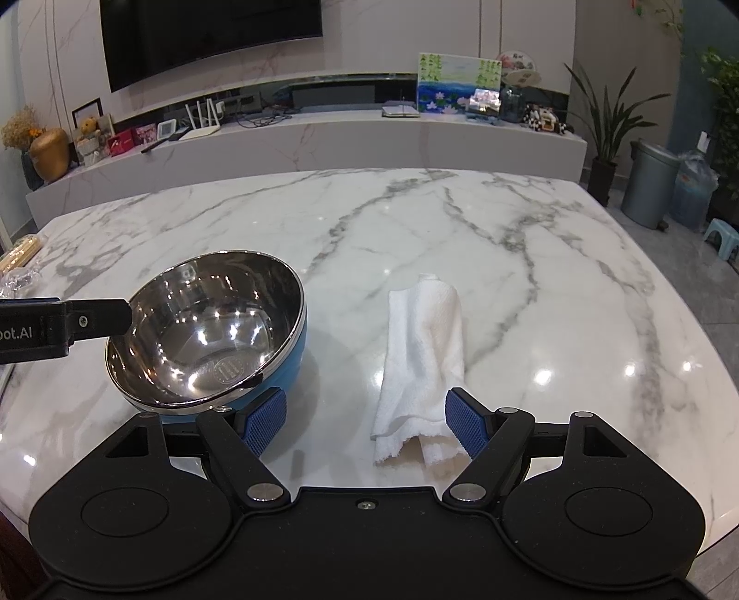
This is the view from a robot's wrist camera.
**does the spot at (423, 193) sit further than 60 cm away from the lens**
Nope

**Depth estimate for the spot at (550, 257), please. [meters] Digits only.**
0.334

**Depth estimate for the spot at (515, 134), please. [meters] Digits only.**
1.198

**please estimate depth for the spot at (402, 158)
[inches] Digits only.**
52.1

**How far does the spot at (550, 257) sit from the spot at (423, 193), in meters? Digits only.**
0.197

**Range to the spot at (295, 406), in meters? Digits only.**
0.217

